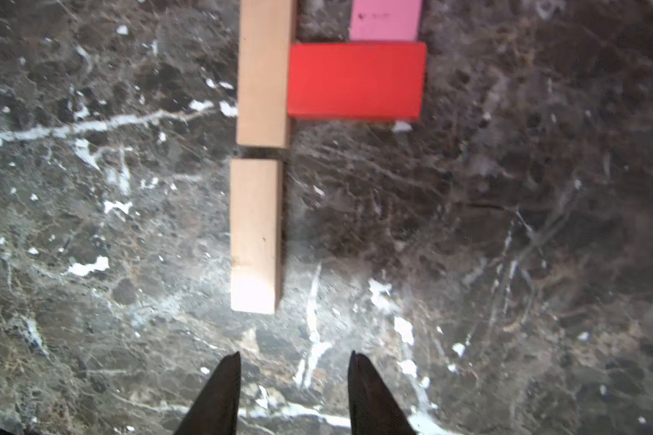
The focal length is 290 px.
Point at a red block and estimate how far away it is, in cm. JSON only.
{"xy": [350, 81], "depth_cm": 13.1}
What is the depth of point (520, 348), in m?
0.145
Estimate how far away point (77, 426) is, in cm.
20.1
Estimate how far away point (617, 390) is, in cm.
13.9
